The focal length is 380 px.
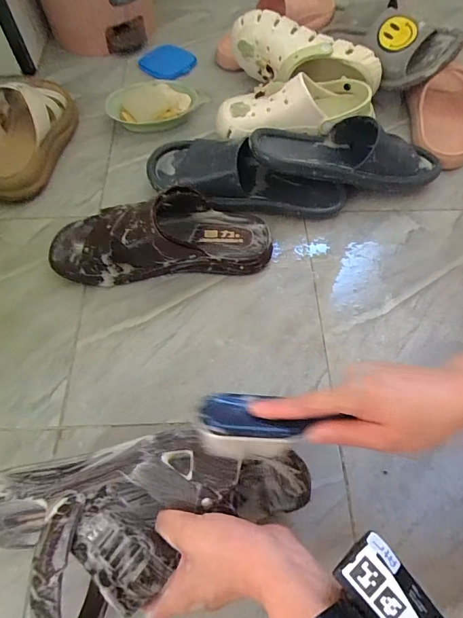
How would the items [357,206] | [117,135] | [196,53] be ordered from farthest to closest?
[196,53]
[117,135]
[357,206]

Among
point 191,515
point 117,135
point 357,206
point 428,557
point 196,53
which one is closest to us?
point 191,515

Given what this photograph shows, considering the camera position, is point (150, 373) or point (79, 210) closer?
point (150, 373)

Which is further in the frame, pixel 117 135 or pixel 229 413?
pixel 117 135

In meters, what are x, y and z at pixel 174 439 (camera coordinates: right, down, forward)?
(-0.047, 0.106, 0.313)

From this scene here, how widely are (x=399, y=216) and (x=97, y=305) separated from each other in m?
0.445

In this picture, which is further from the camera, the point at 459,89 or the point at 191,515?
the point at 459,89

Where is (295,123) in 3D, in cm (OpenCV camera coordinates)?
(9.8, -28.4, 58.7)

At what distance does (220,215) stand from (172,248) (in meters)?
0.115

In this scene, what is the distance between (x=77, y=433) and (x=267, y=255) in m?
0.306

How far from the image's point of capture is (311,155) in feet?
1.795

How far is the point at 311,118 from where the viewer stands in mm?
583

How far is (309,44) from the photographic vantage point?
1.992 feet

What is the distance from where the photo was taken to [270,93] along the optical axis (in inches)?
22.89

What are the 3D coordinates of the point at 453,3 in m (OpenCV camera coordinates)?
(0.502, -0.693, 0.870)

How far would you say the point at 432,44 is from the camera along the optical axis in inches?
24.11

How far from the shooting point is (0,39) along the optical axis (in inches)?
26.36

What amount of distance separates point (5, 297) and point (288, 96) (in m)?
0.485

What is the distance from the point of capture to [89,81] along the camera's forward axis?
73.3 cm

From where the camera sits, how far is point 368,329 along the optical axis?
476 millimetres

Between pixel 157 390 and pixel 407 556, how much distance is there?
29.4cm

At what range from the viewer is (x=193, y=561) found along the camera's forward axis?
271 mm

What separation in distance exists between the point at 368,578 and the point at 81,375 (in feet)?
1.138
